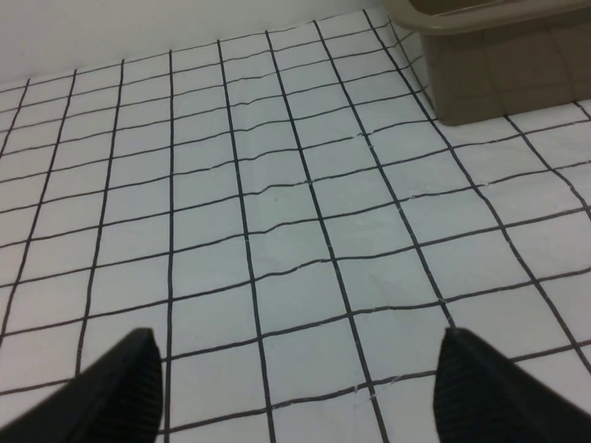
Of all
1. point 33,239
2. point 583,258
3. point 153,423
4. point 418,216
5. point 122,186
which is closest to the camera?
point 153,423

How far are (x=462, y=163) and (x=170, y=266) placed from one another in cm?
19.7

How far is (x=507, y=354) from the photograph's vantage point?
10.23 inches

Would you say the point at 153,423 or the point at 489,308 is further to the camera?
the point at 489,308

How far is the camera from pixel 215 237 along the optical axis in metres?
0.35

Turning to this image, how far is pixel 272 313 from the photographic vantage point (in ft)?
0.97

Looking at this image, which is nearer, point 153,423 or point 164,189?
point 153,423

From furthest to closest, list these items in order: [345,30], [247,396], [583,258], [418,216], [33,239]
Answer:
[345,30] > [33,239] > [418,216] > [583,258] > [247,396]

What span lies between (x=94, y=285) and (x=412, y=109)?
257 mm

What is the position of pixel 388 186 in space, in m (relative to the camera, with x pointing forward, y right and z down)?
(0.359, 0.060, -0.023)

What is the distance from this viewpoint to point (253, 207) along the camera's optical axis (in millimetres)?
364

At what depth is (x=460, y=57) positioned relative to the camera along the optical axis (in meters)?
0.34

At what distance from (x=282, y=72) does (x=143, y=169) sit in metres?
0.16

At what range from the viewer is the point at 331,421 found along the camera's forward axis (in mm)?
248

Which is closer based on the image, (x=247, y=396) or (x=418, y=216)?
(x=247, y=396)

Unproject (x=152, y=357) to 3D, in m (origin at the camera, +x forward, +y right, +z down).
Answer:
(0.109, -0.028, 0.027)

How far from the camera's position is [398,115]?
415 mm

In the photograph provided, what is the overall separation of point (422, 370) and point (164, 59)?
1.355 ft

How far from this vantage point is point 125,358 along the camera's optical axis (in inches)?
3.90

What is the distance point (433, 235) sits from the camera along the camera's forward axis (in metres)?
0.32

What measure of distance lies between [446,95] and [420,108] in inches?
1.87

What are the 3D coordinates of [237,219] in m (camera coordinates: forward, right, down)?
(0.357, -0.037, -0.001)

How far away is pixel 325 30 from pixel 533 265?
335 millimetres
